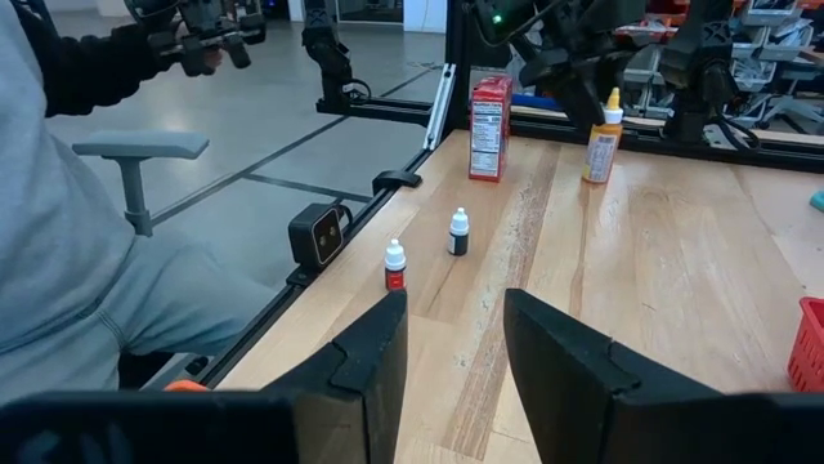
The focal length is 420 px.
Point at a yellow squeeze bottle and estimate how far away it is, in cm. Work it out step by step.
Position in the image: (605, 137)
Endpoints: (592, 182), (618, 89)
Apparent size = √((618 - 592)² + (182 - 89)²) = 97 px
Physical size ≈ 11.9 cm
Depth = focal length · physical size / apparent size = 420 · 11.9 / 97 = 51.5 cm
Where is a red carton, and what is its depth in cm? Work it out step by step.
Position in the image: (493, 89)
Endpoints: (487, 179), (492, 77)
Apparent size = √((492 - 487)² + (179 - 77)²) = 102 px
Physical size ≈ 12.7 cm
Depth = focal length · physical size / apparent size = 420 · 12.7 / 102 = 52.3 cm
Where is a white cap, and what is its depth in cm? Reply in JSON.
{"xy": [395, 258], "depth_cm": 35.6}
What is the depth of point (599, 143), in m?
0.528
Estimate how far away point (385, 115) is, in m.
0.787
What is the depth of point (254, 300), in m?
0.782
